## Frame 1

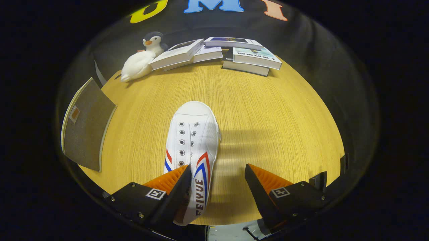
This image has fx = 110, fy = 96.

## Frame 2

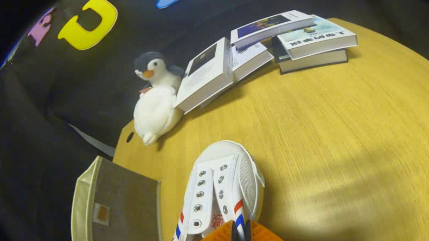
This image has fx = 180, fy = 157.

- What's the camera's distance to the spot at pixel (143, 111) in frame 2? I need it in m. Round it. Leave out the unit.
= 0.48
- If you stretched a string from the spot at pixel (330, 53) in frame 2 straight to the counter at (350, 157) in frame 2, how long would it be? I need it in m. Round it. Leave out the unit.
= 0.26
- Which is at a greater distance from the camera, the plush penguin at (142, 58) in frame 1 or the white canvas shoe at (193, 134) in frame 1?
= plush penguin
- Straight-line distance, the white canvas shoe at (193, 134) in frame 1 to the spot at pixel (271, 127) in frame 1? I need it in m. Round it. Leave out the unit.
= 0.17
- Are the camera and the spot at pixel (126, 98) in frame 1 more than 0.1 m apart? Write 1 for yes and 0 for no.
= 1
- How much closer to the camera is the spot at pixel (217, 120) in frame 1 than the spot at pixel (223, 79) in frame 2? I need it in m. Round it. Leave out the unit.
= 0.14
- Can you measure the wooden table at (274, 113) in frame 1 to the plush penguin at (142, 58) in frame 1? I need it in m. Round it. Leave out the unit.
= 0.52
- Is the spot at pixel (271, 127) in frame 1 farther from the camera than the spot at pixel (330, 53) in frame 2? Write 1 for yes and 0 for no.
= 0
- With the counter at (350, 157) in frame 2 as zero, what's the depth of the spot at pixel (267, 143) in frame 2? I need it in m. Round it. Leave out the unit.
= 0.10
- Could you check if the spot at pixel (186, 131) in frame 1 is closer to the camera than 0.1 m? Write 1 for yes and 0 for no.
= 0
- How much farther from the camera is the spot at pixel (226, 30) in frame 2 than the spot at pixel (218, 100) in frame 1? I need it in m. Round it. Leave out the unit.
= 0.37
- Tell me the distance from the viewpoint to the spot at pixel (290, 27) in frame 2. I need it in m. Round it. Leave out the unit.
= 0.38
